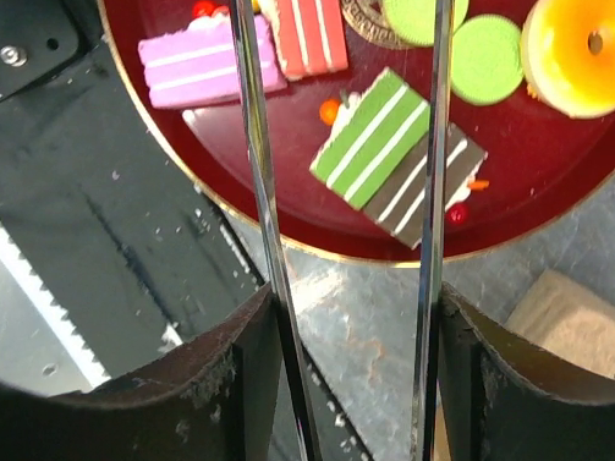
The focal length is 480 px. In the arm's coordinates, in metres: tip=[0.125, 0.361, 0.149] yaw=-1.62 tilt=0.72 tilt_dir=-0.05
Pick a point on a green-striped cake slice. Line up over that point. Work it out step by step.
Green-striped cake slice: pixel (383, 148)
Where the gripper would land: (358, 230)
Error right in the image ≈ 0.014 m
Error up in the image ≈ 0.045 m
Image right, in the arm's axes = (cos(yaw), sin(yaw)) = (cos(-1.62), sin(-1.62)) = (-0.049, -0.999)
Image up, in the arm's axes = (-sin(yaw), cos(yaw)) = (0.999, -0.049)
Move = error right · image right + error up · image up = 0.014 · (-0.049, -0.999) + 0.045 · (0.999, -0.049) = (0.044, -0.016) m
Target = tip + move = (0.125, 0.361) + (0.044, -0.016) = (0.169, 0.345) m
Length of the move = √(0.044² + (-0.016)²) = 0.047 m
Lined up before moving (within 0.02 m)? 0.047 ≥ 0.02, so no
